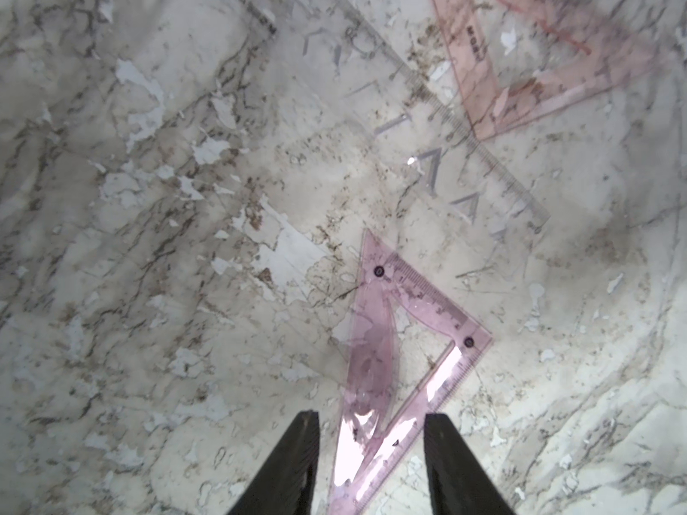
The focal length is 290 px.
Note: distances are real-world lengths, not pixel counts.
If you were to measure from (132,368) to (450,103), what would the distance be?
15.7 centimetres

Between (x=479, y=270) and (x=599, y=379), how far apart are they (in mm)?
72

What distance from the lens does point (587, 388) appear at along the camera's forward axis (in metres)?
0.116

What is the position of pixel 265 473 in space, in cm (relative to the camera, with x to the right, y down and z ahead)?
(-1.8, 4.7, 6.9)

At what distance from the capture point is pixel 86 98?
11.3 centimetres

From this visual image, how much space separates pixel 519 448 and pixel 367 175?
0.420 ft

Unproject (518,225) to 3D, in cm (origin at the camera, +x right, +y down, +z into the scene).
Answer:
(7.2, -1.2, 11.2)

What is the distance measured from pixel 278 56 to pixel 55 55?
0.077 meters

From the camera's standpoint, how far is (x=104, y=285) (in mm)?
118

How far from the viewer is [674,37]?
0.105 metres

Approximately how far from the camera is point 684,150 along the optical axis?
0.354 feet

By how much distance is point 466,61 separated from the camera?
0.108m

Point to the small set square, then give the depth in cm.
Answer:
(369, 357), 11.7 cm

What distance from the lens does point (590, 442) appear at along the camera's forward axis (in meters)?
0.118

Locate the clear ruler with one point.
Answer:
(490, 170)

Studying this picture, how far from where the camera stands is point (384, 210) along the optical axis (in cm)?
11.3

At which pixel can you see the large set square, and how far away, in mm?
(481, 67), 108 mm
